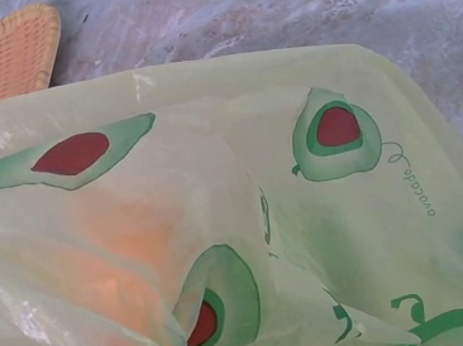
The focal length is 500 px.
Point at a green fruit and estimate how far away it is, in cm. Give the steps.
Position in the image: (335, 139)
Edges: (296, 124), (377, 160)
Size in the image = √((377 − 296)² + (160 − 124)²) = 89 px
Real size ≈ 3.1 cm
Depth = focal length × real size ÷ size in the image = 500 × 3.1 ÷ 89 = 17.4 cm
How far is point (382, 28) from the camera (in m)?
0.284
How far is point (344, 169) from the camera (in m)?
0.175
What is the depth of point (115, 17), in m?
0.446
